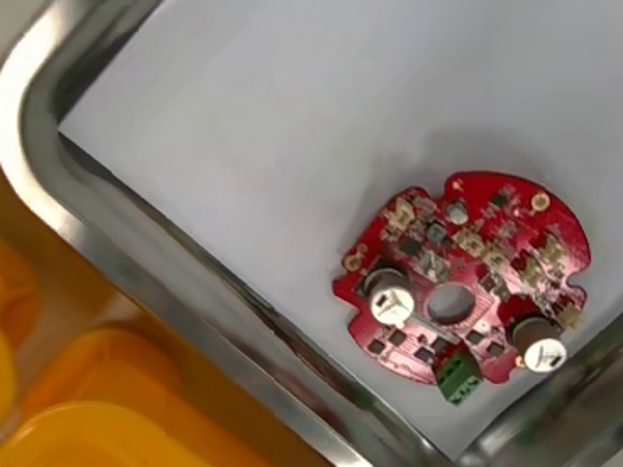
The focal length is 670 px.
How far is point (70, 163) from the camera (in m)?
0.224
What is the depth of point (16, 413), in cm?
19.4
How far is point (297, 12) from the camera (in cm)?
22.3
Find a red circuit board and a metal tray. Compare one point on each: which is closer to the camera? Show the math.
Red circuit board: at (510, 247), depth ≈ 24.2 cm
Metal tray: at (544, 442), depth ≈ 26.7 cm
Depths: 24.2 < 26.7
Answer: red circuit board
